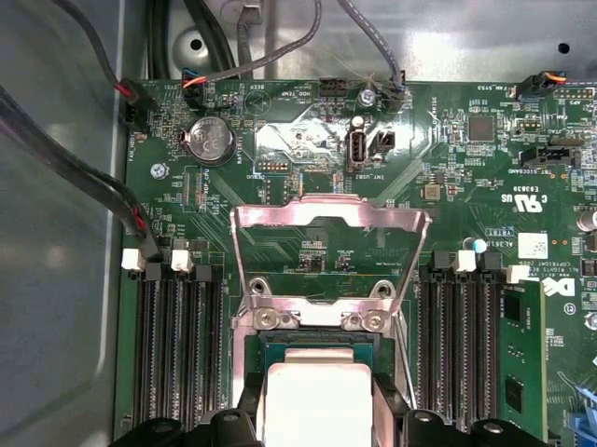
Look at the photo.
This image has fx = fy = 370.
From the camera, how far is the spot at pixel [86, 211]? It's roughly 145 millimeters from the lens.
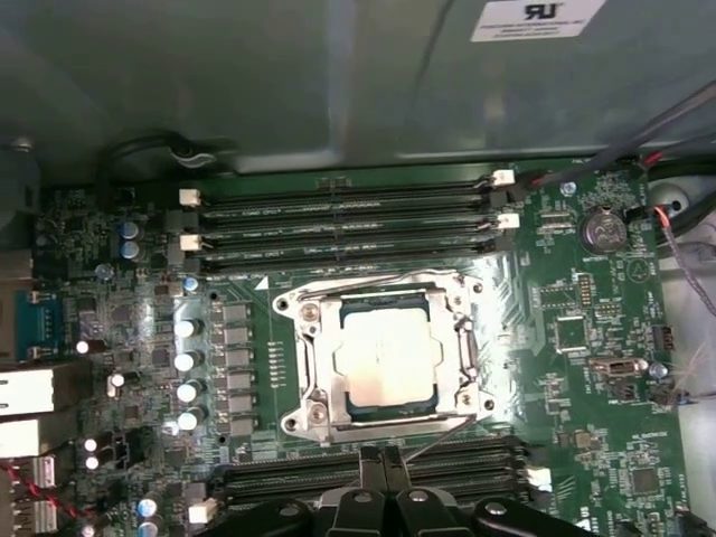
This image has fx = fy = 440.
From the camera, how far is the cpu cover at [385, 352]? It's roughly 202 millimeters from the lens.
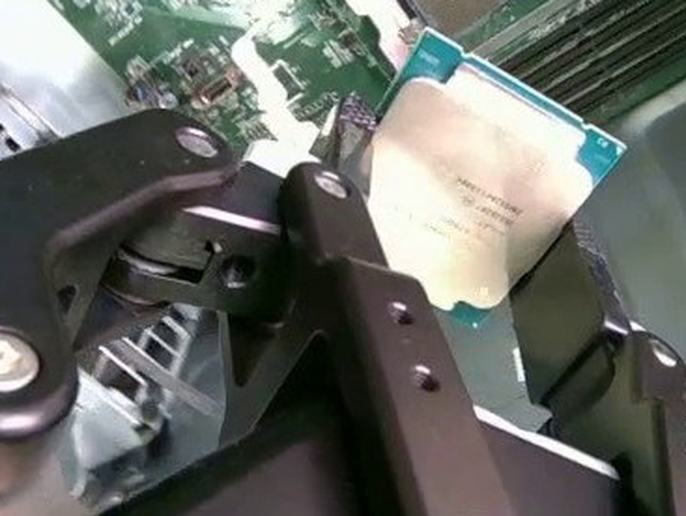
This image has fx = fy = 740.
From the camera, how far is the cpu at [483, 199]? It's roughly 144 millimeters from the lens.
